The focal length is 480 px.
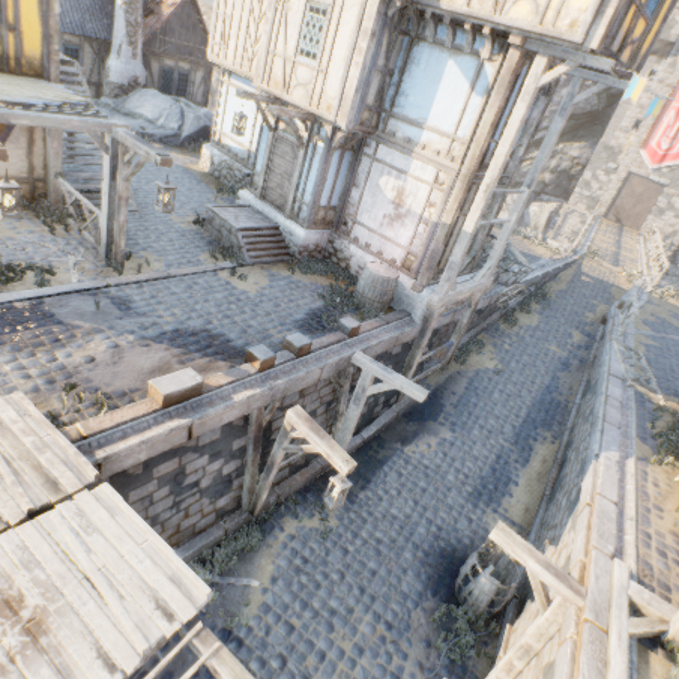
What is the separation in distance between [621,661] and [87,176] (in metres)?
15.2

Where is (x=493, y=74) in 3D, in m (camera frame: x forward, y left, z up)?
(10.39, -3.40, 5.87)

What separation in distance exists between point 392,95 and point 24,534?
38.4ft

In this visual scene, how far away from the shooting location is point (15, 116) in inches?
333

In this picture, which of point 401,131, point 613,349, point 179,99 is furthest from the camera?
point 179,99

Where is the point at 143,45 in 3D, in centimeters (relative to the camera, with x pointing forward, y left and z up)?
(2193, 906, 1360)

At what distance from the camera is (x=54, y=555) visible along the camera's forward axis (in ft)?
17.2

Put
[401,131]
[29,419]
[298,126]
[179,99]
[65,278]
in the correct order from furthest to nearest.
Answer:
1. [179,99]
2. [298,126]
3. [401,131]
4. [65,278]
5. [29,419]

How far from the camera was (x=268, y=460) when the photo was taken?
9219 millimetres

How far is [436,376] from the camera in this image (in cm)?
1589

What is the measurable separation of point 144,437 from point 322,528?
203 inches

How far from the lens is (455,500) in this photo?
12.3 meters

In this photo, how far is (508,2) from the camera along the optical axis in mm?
9364

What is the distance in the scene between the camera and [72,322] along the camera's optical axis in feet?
29.3

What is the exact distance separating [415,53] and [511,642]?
1291cm

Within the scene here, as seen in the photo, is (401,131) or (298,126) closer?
(401,131)

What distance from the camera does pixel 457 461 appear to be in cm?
1334

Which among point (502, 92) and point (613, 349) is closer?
point (502, 92)

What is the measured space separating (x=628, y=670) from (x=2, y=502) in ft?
25.8

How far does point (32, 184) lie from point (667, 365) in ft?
63.8

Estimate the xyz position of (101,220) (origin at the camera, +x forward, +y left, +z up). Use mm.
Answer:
(10903, 5395, 2723)

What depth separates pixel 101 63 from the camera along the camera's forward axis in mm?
21821

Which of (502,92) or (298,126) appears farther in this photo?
(298,126)
